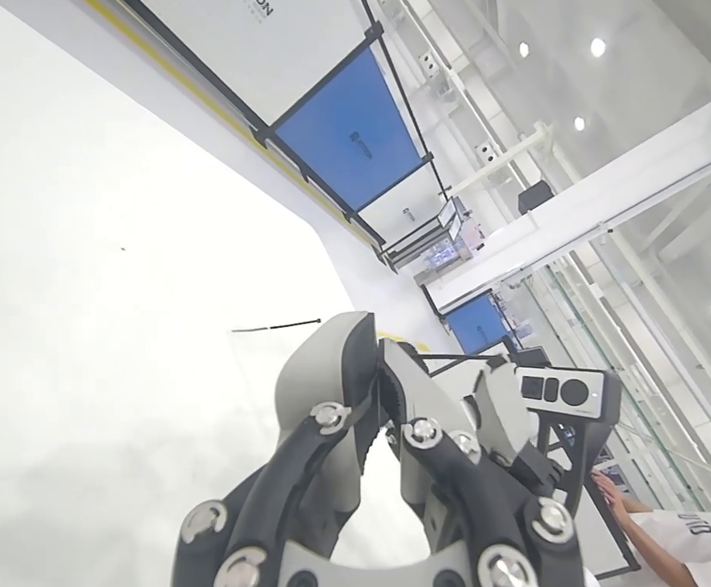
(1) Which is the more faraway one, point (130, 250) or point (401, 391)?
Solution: point (130, 250)
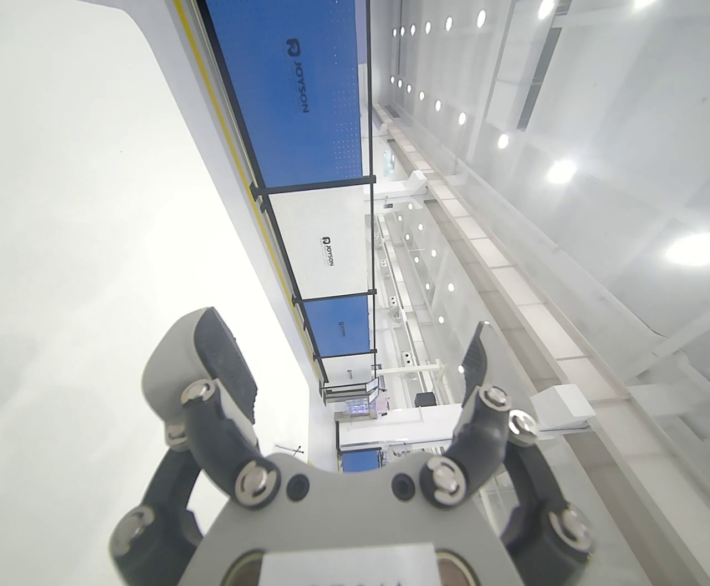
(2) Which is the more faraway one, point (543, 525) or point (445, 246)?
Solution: point (445, 246)
